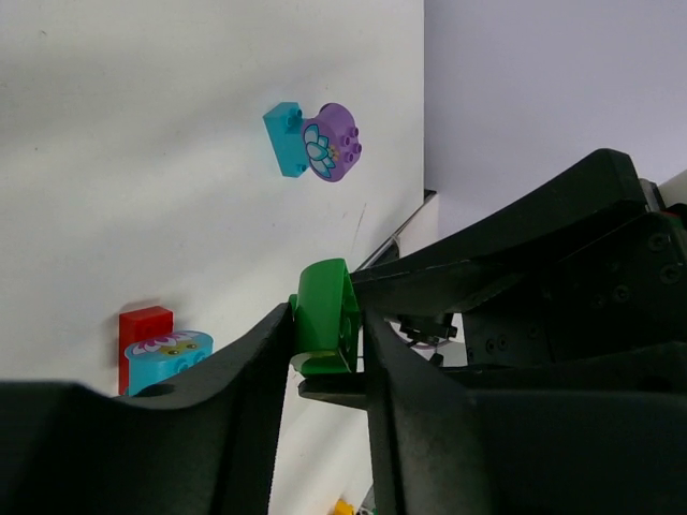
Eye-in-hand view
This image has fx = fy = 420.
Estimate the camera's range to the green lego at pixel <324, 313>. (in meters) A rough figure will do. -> 0.13
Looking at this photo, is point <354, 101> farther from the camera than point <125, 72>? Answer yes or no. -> Yes.
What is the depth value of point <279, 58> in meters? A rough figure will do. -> 0.38
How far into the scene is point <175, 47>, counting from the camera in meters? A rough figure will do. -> 0.29
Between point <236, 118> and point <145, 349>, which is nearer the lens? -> point <145, 349>
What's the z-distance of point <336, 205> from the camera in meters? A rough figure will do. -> 0.52
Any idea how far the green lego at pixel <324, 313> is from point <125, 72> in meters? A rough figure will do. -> 0.23
